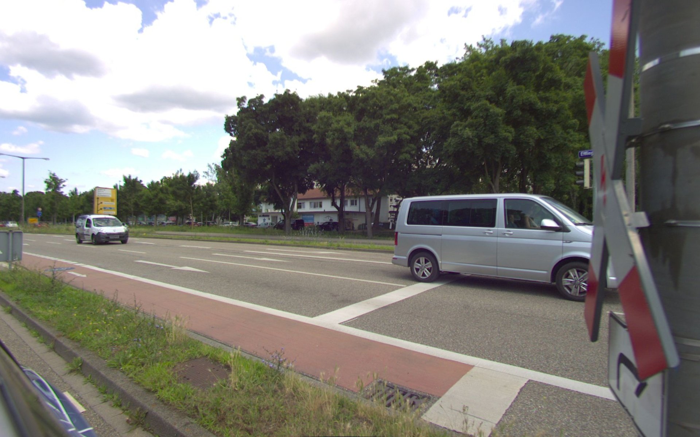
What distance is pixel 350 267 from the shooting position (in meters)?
10.6

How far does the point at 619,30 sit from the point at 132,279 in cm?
1030

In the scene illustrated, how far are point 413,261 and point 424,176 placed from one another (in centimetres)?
2061

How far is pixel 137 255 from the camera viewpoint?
15.2 metres

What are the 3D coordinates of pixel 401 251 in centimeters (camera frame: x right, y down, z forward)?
(134, 78, 853)

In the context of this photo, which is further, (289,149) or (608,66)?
(289,149)

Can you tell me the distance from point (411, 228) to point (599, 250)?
22.7 ft

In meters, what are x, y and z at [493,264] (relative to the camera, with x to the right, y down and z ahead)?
(2.95, 0.92, 7.20)

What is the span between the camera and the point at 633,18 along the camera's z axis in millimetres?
1144

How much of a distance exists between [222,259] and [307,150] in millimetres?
24525

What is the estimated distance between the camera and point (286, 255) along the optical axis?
14267 millimetres

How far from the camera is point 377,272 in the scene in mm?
8982

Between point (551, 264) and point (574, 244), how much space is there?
676mm

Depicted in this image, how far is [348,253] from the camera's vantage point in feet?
50.6

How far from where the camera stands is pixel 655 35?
3.54 feet

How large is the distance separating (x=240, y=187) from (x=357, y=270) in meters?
44.5

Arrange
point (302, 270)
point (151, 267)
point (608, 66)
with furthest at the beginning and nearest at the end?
point (151, 267) > point (302, 270) > point (608, 66)

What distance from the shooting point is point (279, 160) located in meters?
32.0

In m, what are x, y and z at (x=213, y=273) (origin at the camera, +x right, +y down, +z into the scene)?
(-3.52, 1.47, 9.75)

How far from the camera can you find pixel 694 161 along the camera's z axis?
17545 mm

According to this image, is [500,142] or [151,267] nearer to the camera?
[151,267]

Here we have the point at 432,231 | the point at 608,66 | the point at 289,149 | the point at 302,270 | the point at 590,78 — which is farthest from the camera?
the point at 289,149

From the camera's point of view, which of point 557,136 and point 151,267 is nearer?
point 151,267
